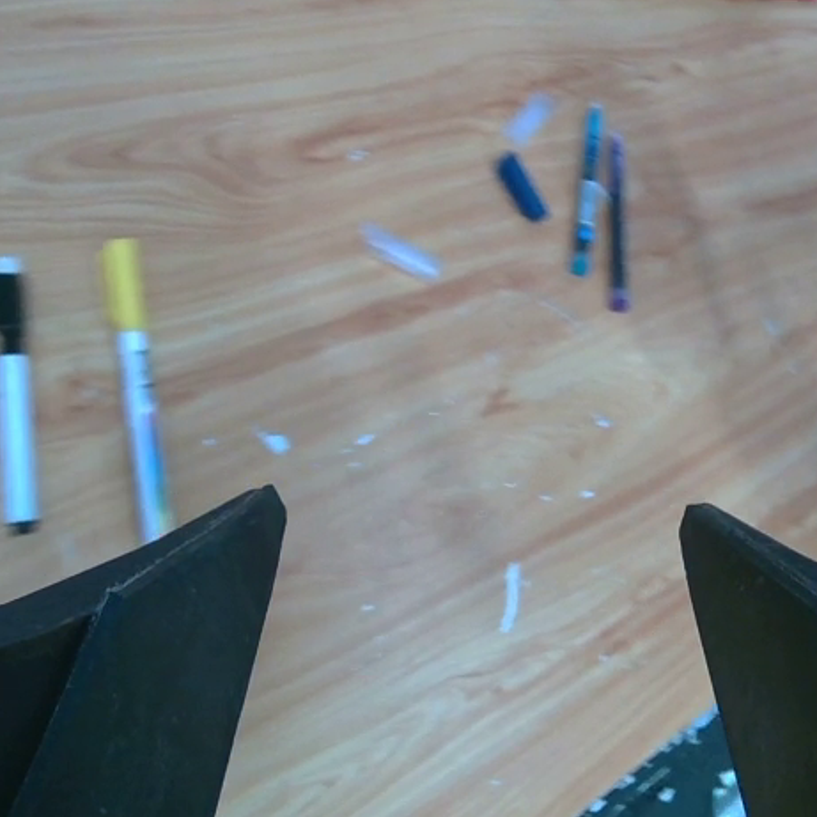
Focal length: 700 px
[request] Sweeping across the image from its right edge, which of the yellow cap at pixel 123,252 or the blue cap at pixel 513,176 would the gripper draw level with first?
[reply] The blue cap.
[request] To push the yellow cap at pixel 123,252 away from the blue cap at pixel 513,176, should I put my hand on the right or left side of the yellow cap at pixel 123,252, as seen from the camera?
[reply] Right.
